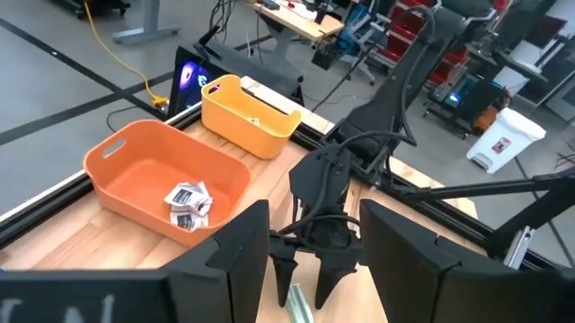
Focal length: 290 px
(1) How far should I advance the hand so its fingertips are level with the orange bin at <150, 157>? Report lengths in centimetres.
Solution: 36.2cm.
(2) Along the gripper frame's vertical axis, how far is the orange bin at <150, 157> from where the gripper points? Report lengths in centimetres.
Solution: Down 10.0cm.
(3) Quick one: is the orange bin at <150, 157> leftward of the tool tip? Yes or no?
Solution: Yes.
